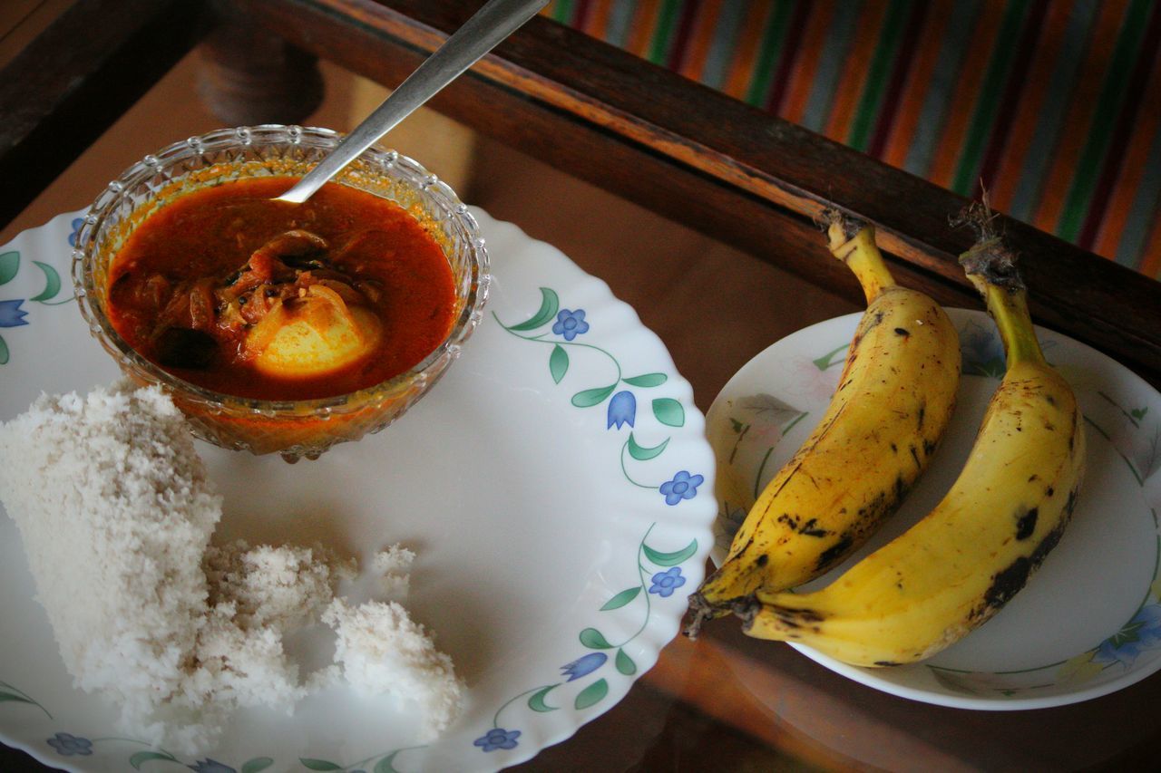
Question: How far does the banana stem at pixel (1003, 297) lie from the point of view of this shot? A rough figure will do. Don't use digits.
Answer: Forty-nine centimetres

Question: How far into the scene is the glass bowl at pixel (278, 160), counting from the camera? A rough figure will do. Don't use digits.
Answer: Fifty-one centimetres

Question: What's the distance to the spot at pixel (729, 69) from the camera position? A rough figure will do. Don't use digits.
Answer: Seventy-two centimetres

